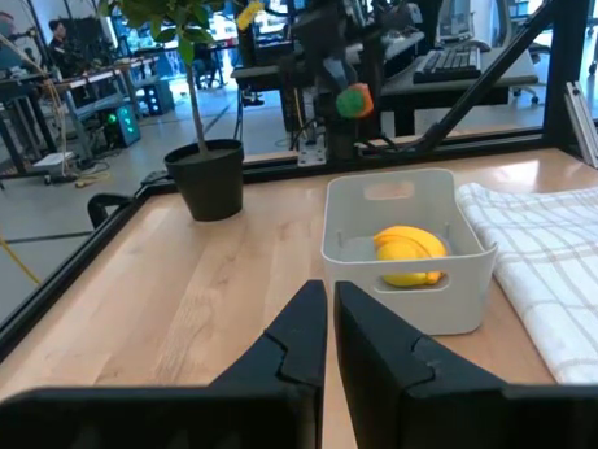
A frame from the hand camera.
Input: Can you tell how far the black round pot near [205, 178] is from the camera? I need it in centimeters.
Output: 59.8 cm.
Input: Give me the range from the camera to the point at [64, 219]. I need it in centimeters.
Output: 294.3 cm.
Input: What's the as-the-crow-flies distance from the point at [64, 219] to the black round pot near [205, 178]? I need it in centimeters.
Output: 280.1 cm.
Input: How far off is the point at [13, 362] from whoever took this picture? I need it in centimeters.
Output: 39.5 cm.
Input: Estimate the camera's range to the point at [549, 126]. I need it in centimeters.
Output: 70.5 cm.
Input: Tell me the distance from the viewpoint to the point at [574, 310]. I need it in centimeters.
Output: 34.2 cm.
Input: How far from the point at [549, 126] is the point at [574, 310]? I need it in centimeters.
Output: 47.4 cm.
Input: I'm wondering how far the point at [13, 362] is from the point at [71, 127]. I need it in centimeters.
Output: 430.8 cm.
